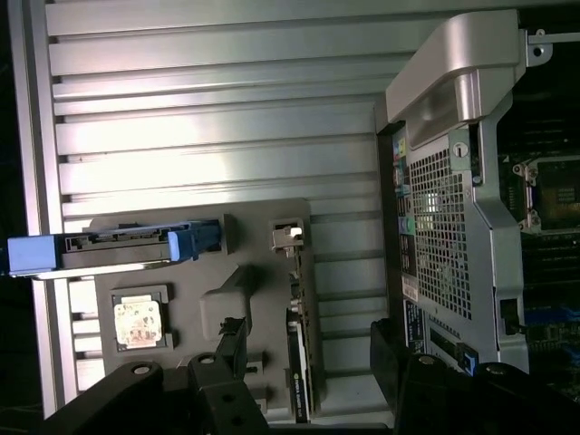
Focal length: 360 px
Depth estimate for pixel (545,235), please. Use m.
Roughly 0.343 m from the viewpoint.
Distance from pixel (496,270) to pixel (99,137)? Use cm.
I get 36.3 cm.
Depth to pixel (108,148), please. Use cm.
The camera is 35.7 cm from pixel (108,148).
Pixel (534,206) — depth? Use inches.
Its depth is about 13.4 in.
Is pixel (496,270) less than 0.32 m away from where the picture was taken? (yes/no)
yes
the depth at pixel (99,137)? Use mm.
It's 357 mm away.
